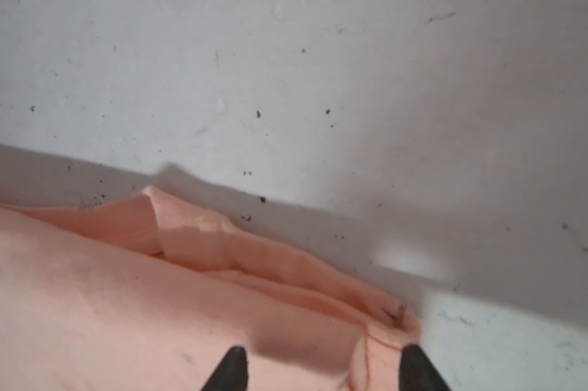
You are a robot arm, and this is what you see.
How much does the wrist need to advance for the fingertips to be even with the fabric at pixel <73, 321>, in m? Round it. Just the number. 0.04
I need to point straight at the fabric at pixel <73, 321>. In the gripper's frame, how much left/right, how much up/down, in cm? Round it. 10 left, 3 down
